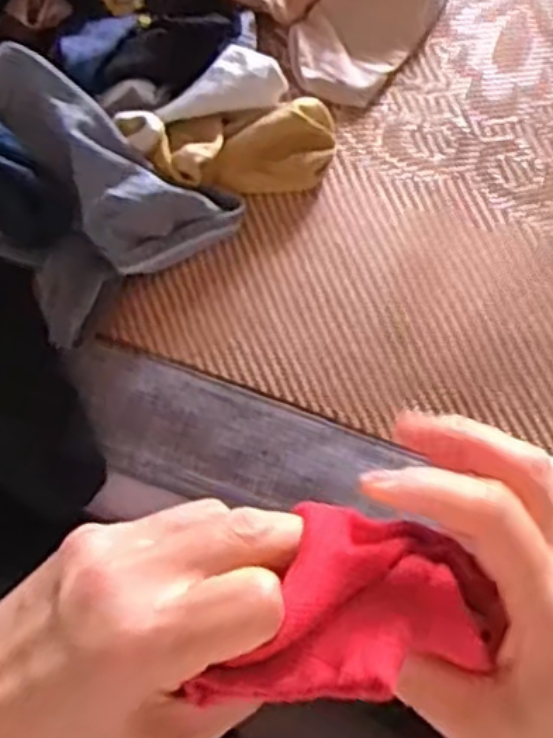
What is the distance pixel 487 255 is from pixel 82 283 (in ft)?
0.795

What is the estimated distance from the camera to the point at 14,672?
11.56 inches

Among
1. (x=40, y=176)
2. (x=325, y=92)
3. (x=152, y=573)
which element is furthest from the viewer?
(x=325, y=92)

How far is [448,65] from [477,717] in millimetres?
410

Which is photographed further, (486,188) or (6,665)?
(486,188)

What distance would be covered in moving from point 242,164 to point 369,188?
0.263 ft

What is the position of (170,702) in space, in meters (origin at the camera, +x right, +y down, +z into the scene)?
(-0.032, 0.104, 0.297)

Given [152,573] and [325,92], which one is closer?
[152,573]

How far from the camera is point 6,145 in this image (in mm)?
487

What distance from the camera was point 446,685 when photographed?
0.301 meters

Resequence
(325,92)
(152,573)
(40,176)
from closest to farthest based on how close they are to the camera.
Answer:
1. (152,573)
2. (40,176)
3. (325,92)

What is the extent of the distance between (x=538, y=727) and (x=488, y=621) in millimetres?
35

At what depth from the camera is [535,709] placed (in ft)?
0.940

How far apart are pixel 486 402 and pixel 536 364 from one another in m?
0.038

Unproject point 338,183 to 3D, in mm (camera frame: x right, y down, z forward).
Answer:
(39, -116, 537)

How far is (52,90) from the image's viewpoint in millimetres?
487

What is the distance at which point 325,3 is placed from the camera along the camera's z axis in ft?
1.820

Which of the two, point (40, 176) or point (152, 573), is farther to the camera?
point (40, 176)

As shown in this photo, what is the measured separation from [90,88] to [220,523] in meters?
0.302

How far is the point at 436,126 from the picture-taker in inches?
21.52

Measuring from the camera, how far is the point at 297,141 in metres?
0.523

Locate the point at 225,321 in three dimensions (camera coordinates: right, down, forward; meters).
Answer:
(-0.030, -0.030, 0.533)

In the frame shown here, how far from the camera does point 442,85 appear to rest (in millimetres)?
554
